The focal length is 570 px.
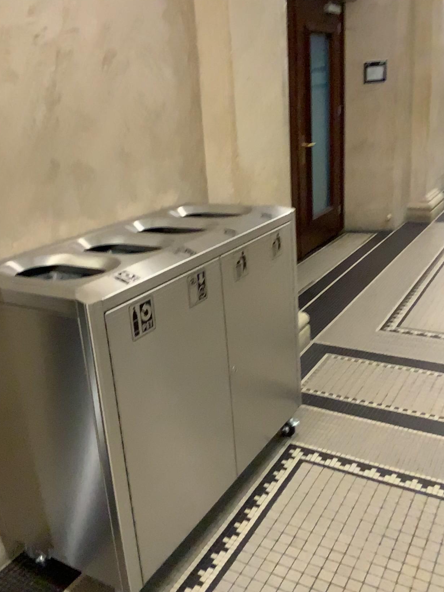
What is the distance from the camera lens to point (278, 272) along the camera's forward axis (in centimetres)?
222

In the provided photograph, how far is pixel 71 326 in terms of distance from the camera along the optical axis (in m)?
1.40

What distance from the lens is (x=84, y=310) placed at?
1.38 metres

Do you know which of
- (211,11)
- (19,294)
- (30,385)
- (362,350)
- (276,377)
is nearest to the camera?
(19,294)

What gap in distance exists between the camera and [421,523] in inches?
77.9

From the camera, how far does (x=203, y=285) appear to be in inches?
70.0

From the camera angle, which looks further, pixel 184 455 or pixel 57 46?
pixel 57 46

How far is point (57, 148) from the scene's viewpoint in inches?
77.2

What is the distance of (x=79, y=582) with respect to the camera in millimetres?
1858

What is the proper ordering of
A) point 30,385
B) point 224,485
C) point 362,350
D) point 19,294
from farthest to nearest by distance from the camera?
1. point 362,350
2. point 224,485
3. point 30,385
4. point 19,294

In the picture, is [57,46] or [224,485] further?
[224,485]

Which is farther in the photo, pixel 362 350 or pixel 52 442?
pixel 362 350

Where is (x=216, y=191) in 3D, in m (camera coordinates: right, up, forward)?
(-0.02, 0.49, 2.70)

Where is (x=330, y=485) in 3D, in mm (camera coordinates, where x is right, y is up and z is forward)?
(412, -723, 2201)

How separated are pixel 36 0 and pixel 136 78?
1.72 feet

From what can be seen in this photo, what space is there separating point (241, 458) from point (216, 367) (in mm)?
453

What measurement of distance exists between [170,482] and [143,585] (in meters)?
0.35

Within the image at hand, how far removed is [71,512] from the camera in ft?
5.43

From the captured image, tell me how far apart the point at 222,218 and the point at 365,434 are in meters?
1.12

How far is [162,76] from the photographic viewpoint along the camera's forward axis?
2413mm

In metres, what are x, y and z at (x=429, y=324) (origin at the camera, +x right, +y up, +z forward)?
(1.29, -0.17, 3.57)

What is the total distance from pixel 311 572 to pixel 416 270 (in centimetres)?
329

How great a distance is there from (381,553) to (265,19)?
241 centimetres
